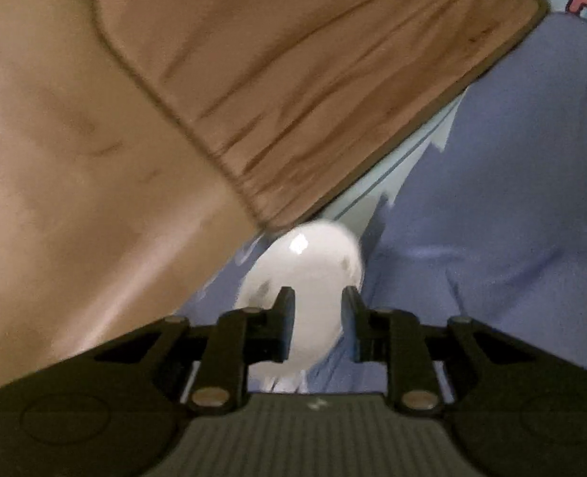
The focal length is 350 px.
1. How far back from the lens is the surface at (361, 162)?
Relative to the camera, the surface at (361, 162) sits at a depth of 267 mm.
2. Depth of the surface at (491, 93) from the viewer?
Measured from the camera, the surface at (491, 93) is 207 mm away.
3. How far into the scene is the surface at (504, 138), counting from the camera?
The range from the camera to the surface at (504, 138) is 184 mm.
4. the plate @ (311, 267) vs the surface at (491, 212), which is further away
Of the two, the plate @ (311, 267) and the surface at (491, 212), the farther is the plate @ (311, 267).
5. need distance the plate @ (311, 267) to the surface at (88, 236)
The plate @ (311, 267) and the surface at (88, 236) sit about 267 mm from each other.
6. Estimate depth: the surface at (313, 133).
The photo places the surface at (313, 133) at a depth of 320 mm.
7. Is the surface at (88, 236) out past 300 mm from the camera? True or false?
True.
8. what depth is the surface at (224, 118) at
From the lens, the surface at (224, 118) is about 311 mm away.
